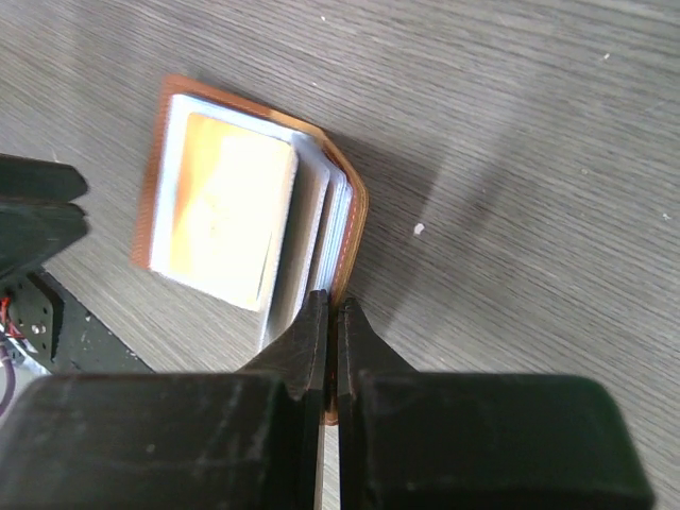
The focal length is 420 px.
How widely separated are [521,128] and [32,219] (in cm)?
18.0

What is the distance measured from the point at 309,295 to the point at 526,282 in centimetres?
8.1

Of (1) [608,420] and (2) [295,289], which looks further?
(2) [295,289]

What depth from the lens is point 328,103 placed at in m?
0.18

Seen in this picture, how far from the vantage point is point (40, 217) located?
0.15 m

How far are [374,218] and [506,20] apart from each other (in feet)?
0.28

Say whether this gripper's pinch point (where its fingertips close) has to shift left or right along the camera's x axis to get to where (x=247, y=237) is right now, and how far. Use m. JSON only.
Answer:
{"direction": "left", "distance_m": 0.044}

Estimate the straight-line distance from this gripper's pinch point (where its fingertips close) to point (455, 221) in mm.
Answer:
58

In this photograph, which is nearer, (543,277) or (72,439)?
(72,439)

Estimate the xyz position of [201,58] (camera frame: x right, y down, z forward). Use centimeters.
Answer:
(-7.1, -9.9, 21.0)

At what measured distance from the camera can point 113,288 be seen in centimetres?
30.2

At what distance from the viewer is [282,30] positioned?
0.18 m

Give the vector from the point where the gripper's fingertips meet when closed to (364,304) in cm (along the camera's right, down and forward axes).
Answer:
(1.4, 0.5, 4.4)

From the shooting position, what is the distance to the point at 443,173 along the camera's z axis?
0.16 meters

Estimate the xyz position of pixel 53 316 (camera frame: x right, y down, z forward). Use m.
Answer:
(-0.240, 0.051, 0.343)

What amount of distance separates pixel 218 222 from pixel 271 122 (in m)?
0.06

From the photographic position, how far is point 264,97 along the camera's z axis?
0.20 m

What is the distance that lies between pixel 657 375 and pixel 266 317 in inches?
6.65

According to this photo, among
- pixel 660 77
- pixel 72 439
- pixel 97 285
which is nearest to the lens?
pixel 72 439

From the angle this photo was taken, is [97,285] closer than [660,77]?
No

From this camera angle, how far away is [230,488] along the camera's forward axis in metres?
0.03

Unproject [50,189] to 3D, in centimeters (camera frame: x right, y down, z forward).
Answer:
(-14.2, -3.2, 20.1)

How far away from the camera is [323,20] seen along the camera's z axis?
172mm

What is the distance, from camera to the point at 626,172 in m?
0.13

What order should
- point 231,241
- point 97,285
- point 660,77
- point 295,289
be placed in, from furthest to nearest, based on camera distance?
point 97,285 > point 231,241 > point 295,289 > point 660,77

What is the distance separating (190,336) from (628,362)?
0.23 meters

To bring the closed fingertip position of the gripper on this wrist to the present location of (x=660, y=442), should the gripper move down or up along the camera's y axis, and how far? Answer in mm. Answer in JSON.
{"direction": "down", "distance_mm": 48}
